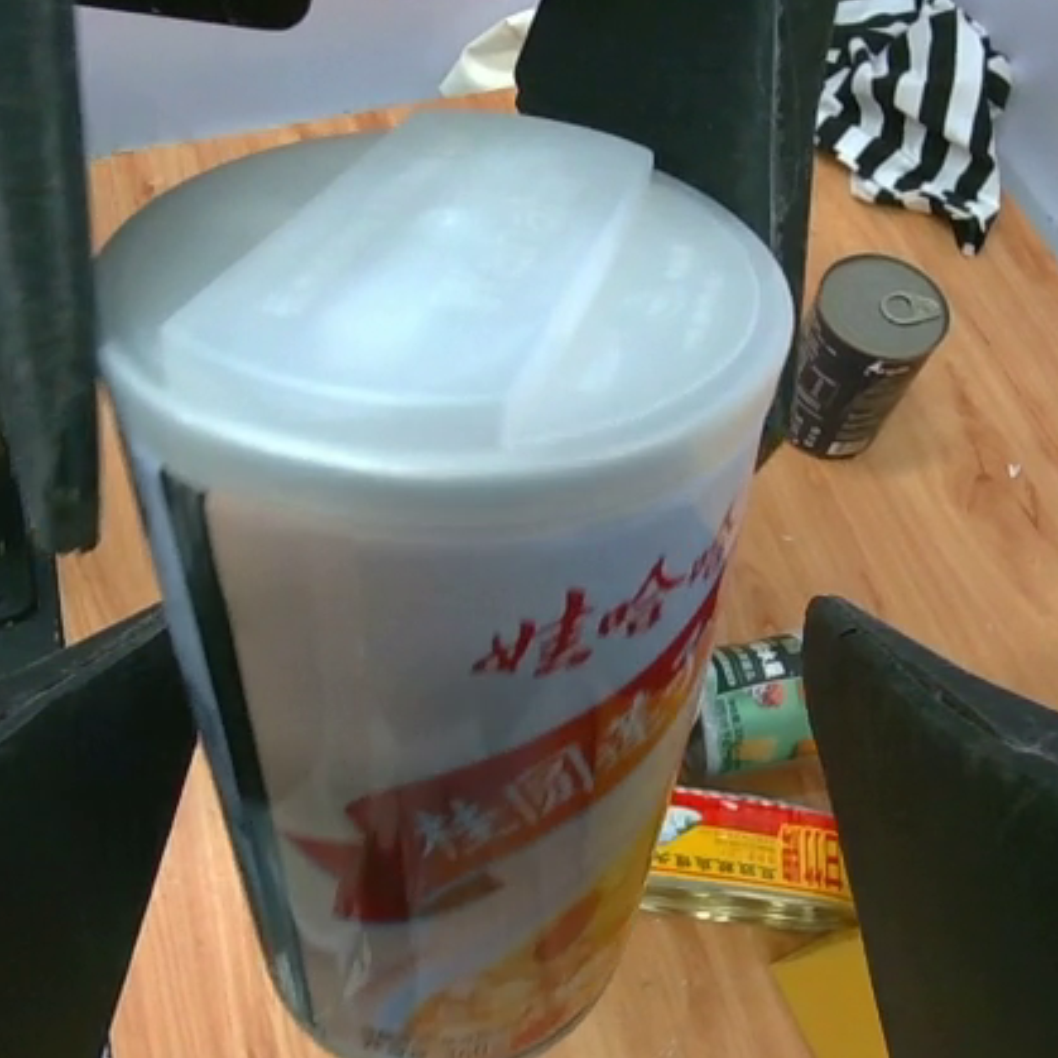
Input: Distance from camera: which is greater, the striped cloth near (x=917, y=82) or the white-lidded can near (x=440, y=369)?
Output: The striped cloth.
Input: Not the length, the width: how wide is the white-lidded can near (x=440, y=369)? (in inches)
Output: Approximately 2.1 in.
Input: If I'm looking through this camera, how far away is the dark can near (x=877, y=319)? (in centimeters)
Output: Approximately 54.2 cm.
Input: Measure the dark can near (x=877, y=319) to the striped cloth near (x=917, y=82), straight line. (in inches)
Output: Approximately 11.3 in.
